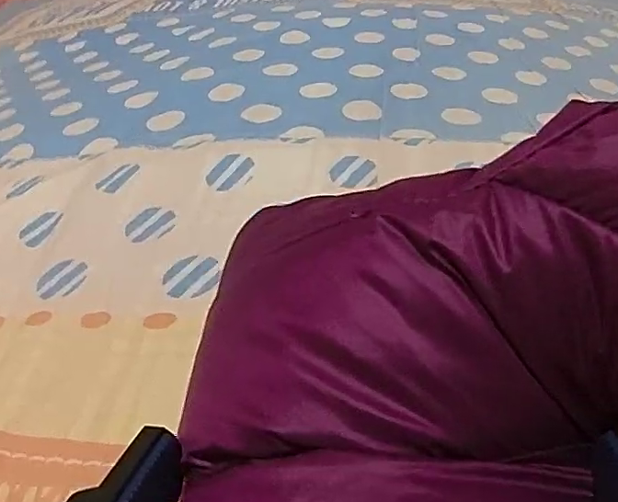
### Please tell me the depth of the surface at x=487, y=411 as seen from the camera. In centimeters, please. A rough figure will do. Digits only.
10

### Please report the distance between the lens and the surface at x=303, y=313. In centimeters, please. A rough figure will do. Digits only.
11

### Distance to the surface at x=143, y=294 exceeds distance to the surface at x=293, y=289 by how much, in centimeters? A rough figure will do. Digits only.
14

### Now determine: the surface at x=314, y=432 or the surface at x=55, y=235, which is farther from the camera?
surface at x=55, y=235

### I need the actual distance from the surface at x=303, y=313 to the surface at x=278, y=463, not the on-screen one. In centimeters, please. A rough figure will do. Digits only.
3

